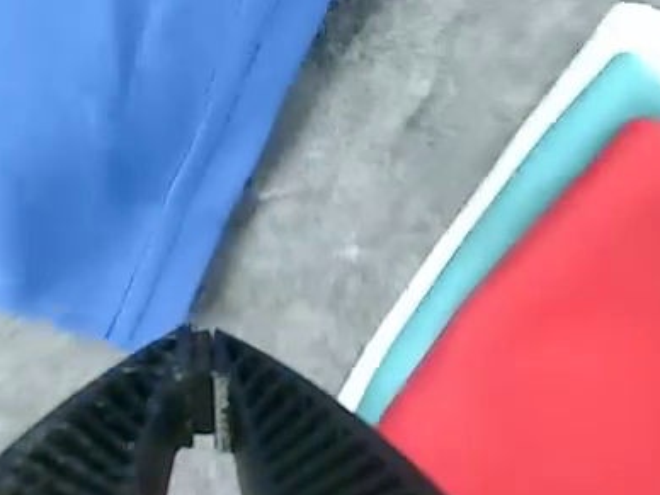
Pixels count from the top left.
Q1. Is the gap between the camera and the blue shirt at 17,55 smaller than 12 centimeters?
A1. no

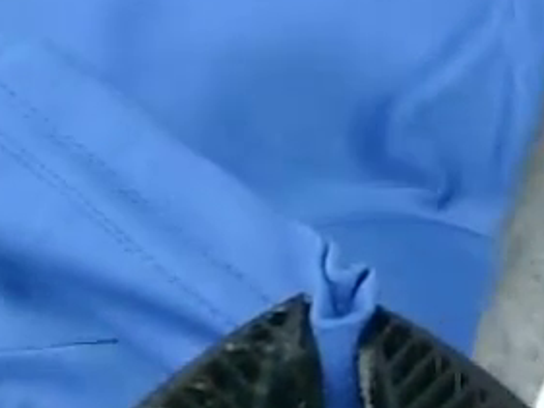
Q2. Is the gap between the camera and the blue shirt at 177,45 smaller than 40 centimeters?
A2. yes

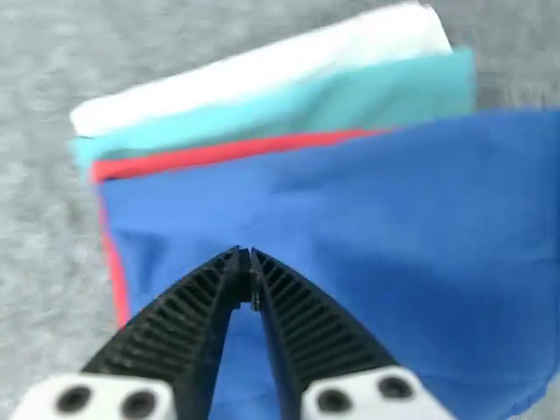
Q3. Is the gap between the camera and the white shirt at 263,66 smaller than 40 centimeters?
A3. yes

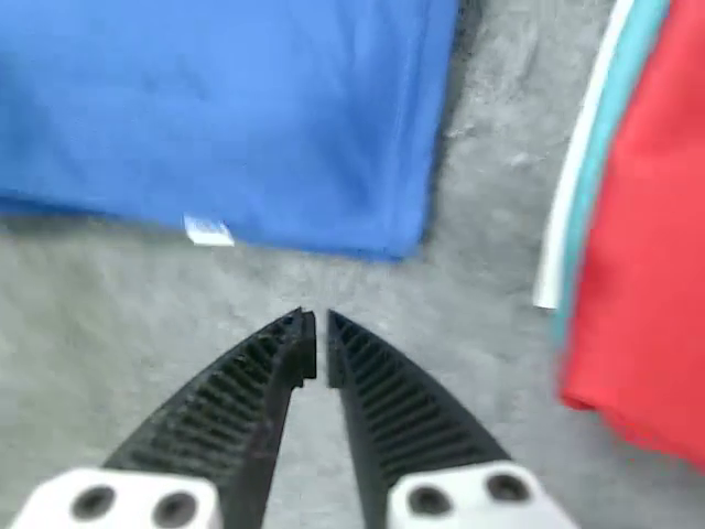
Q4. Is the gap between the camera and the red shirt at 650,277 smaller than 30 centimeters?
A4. yes

